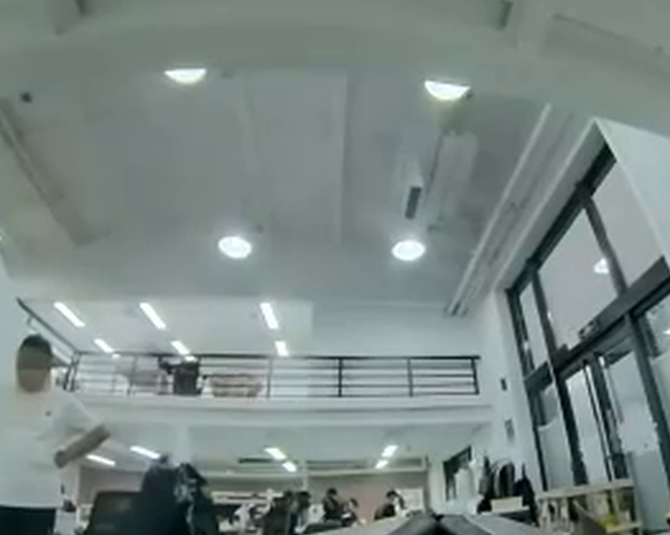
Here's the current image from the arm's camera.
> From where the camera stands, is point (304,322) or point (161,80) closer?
point (161,80)
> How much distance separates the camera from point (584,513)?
about 5.3ft
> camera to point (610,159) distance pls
about 11.9ft
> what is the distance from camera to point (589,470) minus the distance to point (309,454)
about -10.7ft
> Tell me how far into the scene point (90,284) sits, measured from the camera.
about 24.7ft
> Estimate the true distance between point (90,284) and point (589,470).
about 30.0ft
